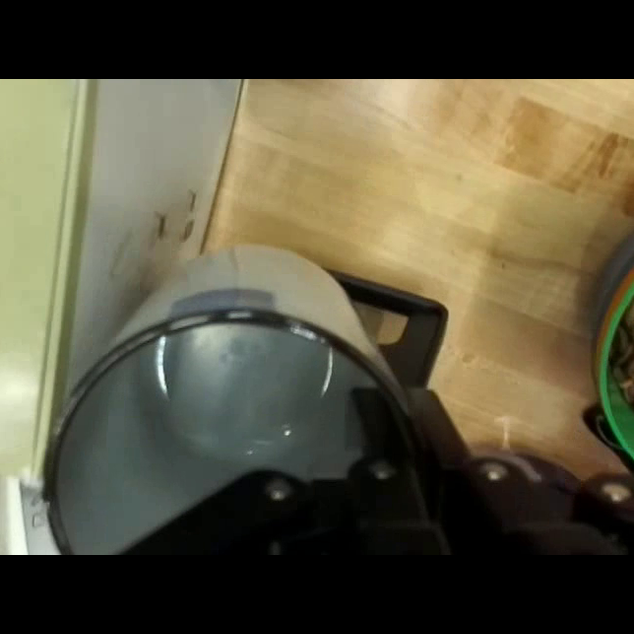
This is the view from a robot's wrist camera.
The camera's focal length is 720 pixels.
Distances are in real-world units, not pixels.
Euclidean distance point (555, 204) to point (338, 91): 96 mm.
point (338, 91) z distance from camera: 289 mm.
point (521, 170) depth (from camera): 291 mm.
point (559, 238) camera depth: 298 mm.
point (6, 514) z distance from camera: 317 mm.
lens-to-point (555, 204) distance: 294 mm.
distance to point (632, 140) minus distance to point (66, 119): 126 mm.
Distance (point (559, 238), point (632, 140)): 43 mm.
